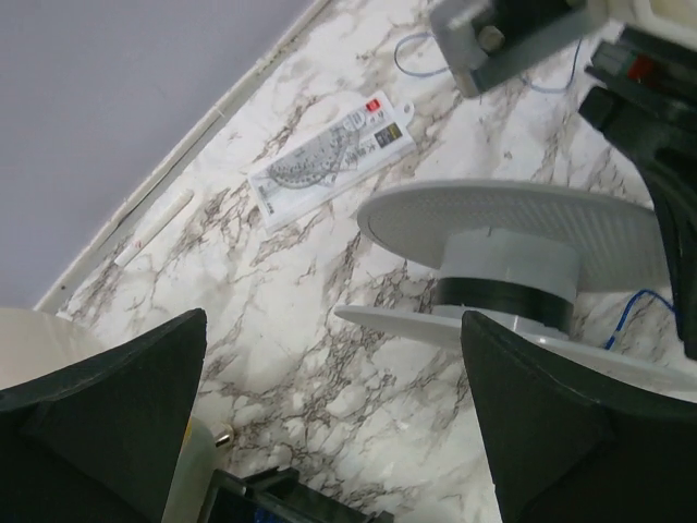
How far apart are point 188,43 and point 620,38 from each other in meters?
0.459

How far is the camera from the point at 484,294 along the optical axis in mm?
231

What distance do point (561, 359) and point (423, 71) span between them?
41.3 centimetres

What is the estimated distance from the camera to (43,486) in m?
0.070

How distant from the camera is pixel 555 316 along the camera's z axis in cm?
22.7

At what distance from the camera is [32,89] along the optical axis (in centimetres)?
39.6

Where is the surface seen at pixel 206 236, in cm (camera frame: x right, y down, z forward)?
(-16.4, -3.4, 48.0)

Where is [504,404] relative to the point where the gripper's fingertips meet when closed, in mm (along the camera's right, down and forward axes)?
(45, 16, -42)

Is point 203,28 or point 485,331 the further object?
point 203,28

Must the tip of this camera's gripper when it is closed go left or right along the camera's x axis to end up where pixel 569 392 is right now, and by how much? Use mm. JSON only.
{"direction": "right", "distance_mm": 47}

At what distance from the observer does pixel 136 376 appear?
10.0cm

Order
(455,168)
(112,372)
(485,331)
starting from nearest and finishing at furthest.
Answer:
1. (112,372)
2. (485,331)
3. (455,168)

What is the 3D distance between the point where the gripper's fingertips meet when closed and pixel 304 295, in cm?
27.7

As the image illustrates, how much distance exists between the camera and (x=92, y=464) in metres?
0.083

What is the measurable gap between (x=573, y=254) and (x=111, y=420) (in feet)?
0.743

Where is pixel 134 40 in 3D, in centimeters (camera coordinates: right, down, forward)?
(-22.0, -22.8, 42.7)

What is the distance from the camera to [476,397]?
0.427 feet

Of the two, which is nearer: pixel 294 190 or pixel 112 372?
pixel 112 372

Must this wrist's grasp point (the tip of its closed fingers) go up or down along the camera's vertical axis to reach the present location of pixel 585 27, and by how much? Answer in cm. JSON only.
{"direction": "up", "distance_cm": 7.8}

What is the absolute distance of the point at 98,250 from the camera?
0.536 metres

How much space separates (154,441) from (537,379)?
9.4cm

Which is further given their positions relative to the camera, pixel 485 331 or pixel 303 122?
pixel 303 122

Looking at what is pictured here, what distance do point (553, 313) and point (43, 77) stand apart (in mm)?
475

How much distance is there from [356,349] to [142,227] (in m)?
0.313

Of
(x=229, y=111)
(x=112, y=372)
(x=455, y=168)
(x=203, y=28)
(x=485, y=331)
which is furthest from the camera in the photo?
(x=229, y=111)

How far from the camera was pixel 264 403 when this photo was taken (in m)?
0.408

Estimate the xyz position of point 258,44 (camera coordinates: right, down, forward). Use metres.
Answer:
(-0.116, -0.276, 0.525)
